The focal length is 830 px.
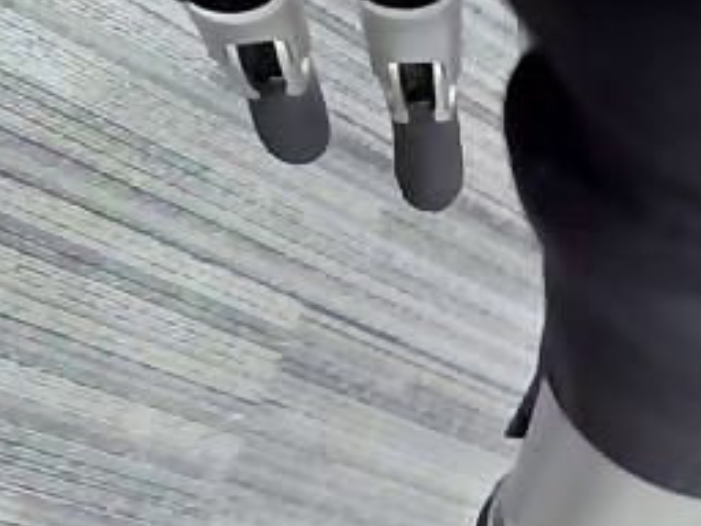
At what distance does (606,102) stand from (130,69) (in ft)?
1.762

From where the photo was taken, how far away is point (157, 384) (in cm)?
58.2

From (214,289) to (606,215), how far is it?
0.526 meters

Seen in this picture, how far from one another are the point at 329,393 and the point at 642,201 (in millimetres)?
549

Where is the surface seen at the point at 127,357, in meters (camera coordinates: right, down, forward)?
(-0.140, 0.063, 0.578)

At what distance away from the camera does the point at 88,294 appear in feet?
1.875

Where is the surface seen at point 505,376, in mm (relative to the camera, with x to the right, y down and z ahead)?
(124, 91, 646)

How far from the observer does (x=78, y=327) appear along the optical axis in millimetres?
570

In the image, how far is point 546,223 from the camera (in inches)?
3.18

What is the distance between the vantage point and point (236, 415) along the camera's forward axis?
0.594m

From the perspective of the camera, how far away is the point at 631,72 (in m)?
0.066

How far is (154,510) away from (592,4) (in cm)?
57.0

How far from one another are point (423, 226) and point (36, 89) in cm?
25.9

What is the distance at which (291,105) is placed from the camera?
0.701ft

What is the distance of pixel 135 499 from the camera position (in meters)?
0.582

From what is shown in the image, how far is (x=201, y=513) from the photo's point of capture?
593 millimetres

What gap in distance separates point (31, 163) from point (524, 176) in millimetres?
525

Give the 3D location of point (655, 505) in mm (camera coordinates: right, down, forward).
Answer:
(41, 33, 104)
